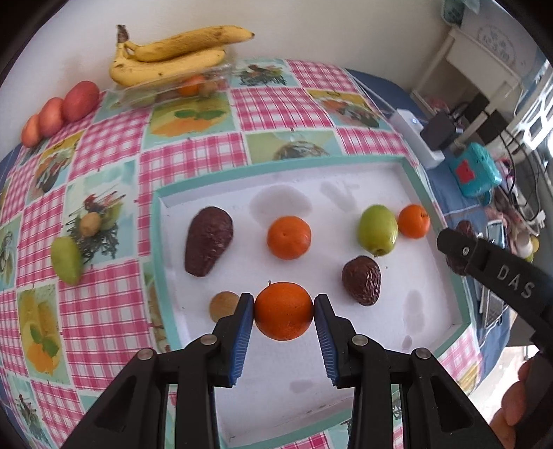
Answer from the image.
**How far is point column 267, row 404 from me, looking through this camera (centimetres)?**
The camera is 13.2 cm from point column 267, row 404.

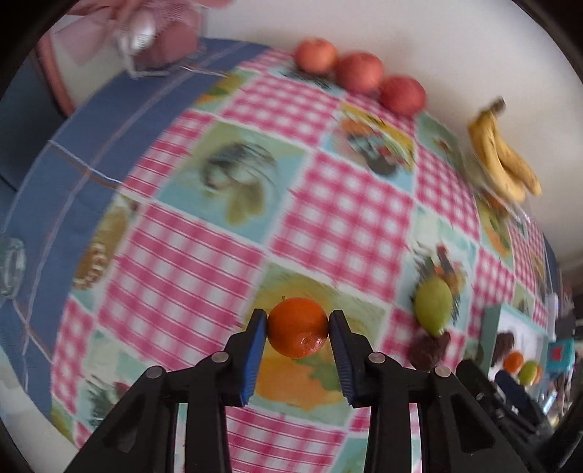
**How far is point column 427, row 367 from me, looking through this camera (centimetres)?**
The camera is 15.3 cm from point column 427, row 367.

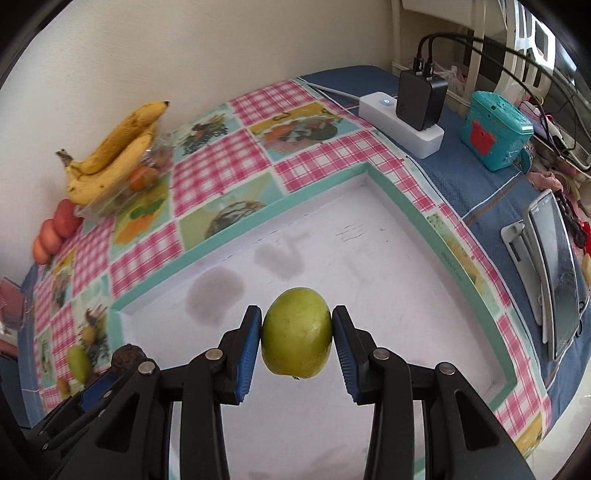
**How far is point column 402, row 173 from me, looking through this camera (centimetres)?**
The camera is 20.6 cm from point column 402, row 173.

